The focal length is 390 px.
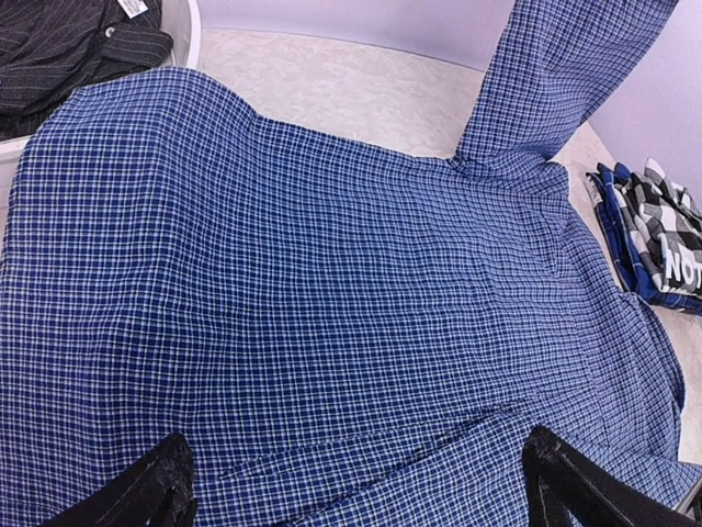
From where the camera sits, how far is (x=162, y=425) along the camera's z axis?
188 millimetres

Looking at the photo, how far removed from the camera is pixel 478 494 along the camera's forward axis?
22.4 centimetres

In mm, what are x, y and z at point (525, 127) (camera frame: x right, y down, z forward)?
(169, -132, 336)

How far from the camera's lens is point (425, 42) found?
1.757 ft

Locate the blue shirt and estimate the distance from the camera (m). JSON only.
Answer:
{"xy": [307, 307], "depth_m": 0.262}

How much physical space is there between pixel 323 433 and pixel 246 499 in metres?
0.062

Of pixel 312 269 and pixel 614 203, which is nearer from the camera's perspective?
pixel 312 269

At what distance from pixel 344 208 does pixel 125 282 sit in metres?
0.182

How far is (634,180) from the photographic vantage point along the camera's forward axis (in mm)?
421

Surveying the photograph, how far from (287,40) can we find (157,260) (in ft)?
1.216

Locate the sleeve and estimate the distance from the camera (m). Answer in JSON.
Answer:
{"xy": [559, 77], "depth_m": 0.312}

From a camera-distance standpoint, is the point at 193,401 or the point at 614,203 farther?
the point at 614,203

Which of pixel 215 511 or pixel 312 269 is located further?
pixel 312 269

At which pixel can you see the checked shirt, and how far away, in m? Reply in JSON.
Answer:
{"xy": [658, 231], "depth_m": 0.391}

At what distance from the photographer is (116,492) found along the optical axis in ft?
0.199

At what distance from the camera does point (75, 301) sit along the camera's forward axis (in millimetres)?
181

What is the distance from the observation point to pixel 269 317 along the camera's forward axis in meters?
0.249

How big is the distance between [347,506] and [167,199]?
0.672 feet

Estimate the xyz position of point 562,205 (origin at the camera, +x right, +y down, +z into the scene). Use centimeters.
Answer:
(25.0, -6.9, 41.1)

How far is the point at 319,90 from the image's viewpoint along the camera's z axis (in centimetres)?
39.7

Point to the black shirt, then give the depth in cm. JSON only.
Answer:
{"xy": [66, 44], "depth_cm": 25.6}
